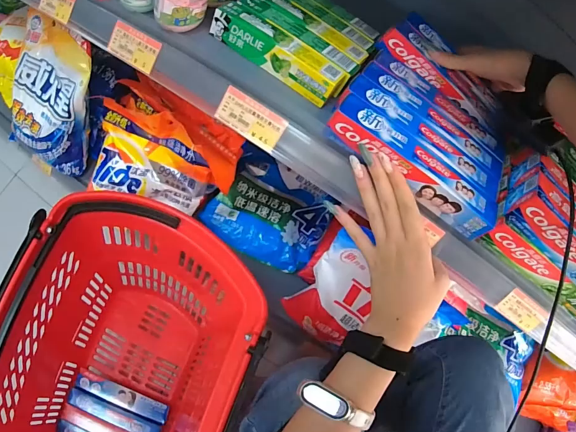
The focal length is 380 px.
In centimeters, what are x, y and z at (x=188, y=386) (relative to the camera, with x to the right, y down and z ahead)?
(-17.4, 28.3, 58.3)

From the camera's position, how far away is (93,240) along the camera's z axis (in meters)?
0.49

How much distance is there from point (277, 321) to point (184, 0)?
1.921 ft

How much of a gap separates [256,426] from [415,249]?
0.24 meters

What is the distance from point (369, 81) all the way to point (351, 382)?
0.906 ft

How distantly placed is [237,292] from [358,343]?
19.5 cm

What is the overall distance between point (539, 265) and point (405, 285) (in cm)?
15.9

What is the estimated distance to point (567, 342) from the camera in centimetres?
37.0

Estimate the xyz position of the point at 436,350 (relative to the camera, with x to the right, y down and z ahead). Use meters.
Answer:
(0.192, 0.175, 0.450)

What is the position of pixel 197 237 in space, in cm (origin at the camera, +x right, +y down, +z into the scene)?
(-11.4, 2.6, 47.4)

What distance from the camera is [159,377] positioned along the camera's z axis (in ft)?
2.18

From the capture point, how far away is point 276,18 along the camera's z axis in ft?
1.15

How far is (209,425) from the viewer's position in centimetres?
38.9

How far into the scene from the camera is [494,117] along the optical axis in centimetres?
38.8

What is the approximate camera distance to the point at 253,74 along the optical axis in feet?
1.17

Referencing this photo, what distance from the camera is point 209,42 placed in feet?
1.17

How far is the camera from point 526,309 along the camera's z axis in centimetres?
36.4
